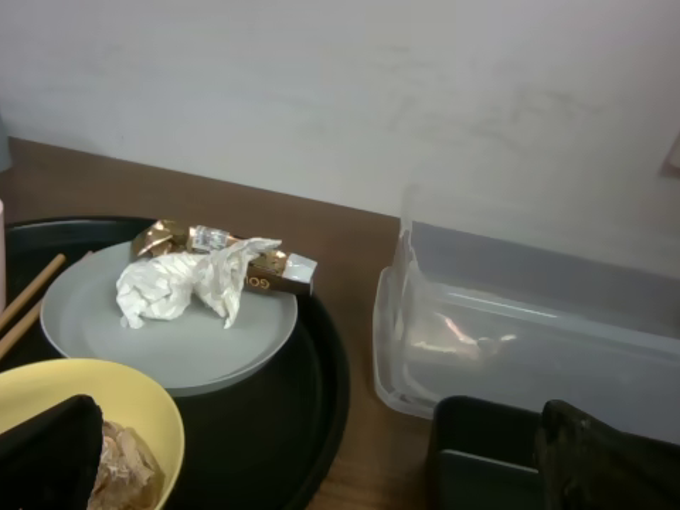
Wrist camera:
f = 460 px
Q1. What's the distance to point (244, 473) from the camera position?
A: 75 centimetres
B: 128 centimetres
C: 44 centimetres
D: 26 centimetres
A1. D

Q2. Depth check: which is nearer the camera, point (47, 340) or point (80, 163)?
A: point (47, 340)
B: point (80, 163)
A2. A

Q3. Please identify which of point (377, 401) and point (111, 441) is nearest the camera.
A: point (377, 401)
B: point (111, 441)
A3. B

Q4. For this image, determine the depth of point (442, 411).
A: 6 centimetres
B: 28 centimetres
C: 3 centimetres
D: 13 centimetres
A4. B

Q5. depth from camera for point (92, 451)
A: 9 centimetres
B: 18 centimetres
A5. A

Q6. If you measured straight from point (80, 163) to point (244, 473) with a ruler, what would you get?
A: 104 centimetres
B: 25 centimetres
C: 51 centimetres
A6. C

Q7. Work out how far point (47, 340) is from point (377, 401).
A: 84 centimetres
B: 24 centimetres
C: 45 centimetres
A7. B

